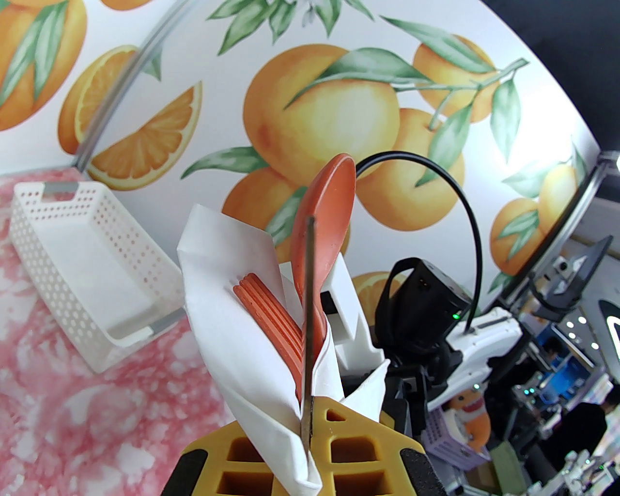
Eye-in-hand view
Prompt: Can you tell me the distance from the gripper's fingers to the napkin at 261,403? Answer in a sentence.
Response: The straight-line distance between the gripper tips and the napkin at 261,403 is 1.0 in.

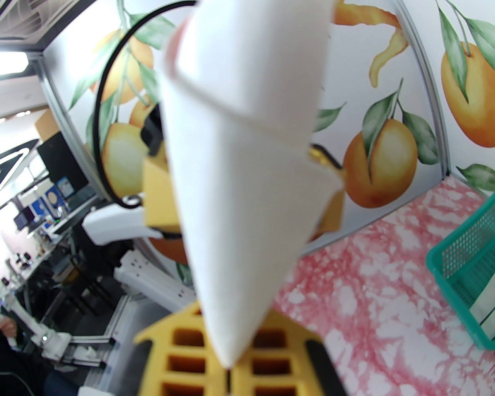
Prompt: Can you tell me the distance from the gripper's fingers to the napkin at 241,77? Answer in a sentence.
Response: The straight-line distance between the gripper tips and the napkin at 241,77 is 3.2 in.

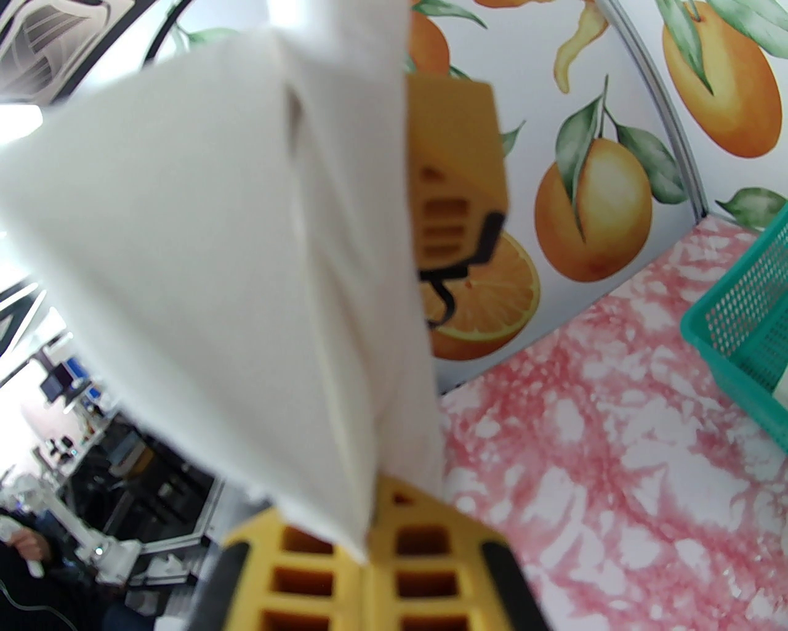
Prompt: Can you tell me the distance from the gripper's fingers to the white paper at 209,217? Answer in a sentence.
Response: The straight-line distance between the gripper tips and the white paper at 209,217 is 2.9 in.

